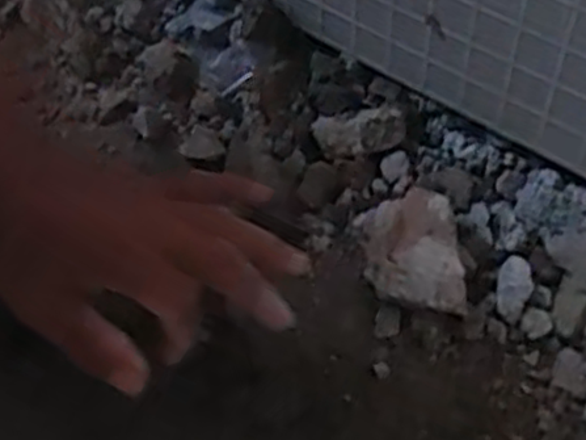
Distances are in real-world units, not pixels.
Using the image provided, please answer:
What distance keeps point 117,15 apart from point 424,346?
293mm

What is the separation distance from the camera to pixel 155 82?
21.36 inches

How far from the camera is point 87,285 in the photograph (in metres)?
0.377

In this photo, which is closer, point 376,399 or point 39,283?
point 39,283

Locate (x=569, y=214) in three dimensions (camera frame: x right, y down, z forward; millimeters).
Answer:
(149, -3, 460)

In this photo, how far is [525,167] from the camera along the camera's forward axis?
1.615 feet

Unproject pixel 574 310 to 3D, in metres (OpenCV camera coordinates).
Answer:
(0.150, 0.048, 0.453)

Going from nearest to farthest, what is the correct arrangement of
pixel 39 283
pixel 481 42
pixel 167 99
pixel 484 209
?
pixel 39 283 → pixel 481 42 → pixel 484 209 → pixel 167 99

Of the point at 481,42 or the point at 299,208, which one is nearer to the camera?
the point at 481,42

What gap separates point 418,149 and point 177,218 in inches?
7.08

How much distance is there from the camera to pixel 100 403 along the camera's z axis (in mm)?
452

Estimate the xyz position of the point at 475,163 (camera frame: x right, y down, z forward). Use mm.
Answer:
(105, -33, 497)

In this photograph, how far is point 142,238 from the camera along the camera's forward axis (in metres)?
0.383

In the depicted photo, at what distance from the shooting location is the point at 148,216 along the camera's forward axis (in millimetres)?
389

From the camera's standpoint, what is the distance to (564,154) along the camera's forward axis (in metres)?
0.459

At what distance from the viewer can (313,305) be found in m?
0.477

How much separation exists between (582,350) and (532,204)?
82 mm

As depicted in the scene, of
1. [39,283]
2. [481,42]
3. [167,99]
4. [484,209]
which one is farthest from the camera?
[167,99]

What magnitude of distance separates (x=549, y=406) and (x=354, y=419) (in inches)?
3.96

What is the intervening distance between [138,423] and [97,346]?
0.080 metres

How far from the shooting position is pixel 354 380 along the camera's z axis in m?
0.456

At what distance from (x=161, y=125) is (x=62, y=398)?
18.0cm
